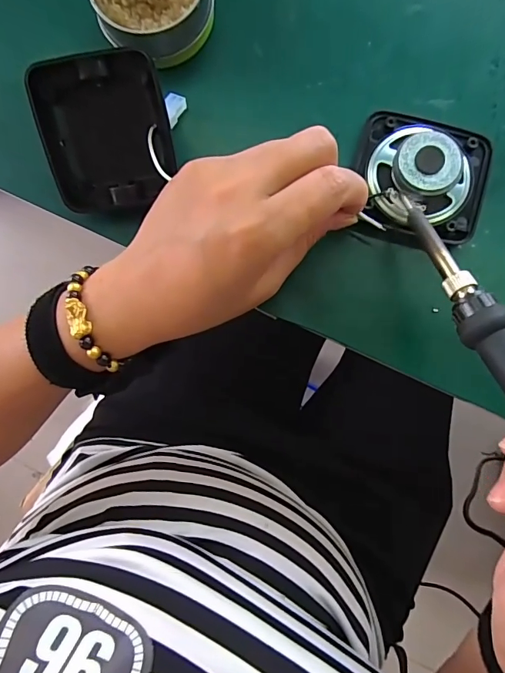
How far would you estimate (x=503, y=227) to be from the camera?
0.792ft

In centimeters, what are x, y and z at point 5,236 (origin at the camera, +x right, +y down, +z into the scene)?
(-63.7, -25.7, 111.6)

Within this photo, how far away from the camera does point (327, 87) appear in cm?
25.3

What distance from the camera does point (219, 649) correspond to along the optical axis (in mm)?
177

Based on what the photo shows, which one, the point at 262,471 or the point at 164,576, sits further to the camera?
the point at 262,471

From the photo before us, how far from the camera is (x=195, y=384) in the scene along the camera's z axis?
0.44 metres

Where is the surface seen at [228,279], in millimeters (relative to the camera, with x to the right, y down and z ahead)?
(-11, -26, 193)

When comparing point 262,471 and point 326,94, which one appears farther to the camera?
point 262,471

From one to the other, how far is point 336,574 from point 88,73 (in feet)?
1.11

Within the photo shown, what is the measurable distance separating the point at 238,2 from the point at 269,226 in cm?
16.3

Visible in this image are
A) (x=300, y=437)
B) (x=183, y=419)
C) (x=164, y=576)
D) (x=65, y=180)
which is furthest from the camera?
(x=300, y=437)

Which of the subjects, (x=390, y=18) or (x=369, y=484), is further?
(x=369, y=484)

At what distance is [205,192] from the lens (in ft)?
0.63

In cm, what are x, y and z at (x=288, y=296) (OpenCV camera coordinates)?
(2.1, -2.4, 25.6)

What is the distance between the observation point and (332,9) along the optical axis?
25.1cm

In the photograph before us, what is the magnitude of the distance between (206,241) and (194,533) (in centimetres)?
19.9

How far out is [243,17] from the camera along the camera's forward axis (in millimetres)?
253

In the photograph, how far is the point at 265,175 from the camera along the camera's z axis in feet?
0.61

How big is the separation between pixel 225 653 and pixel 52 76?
10.93 inches

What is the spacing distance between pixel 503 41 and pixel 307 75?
111mm

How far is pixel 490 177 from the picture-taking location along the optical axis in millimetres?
241

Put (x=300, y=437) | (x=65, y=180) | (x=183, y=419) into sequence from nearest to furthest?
(x=65, y=180)
(x=183, y=419)
(x=300, y=437)

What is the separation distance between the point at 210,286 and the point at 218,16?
0.569ft
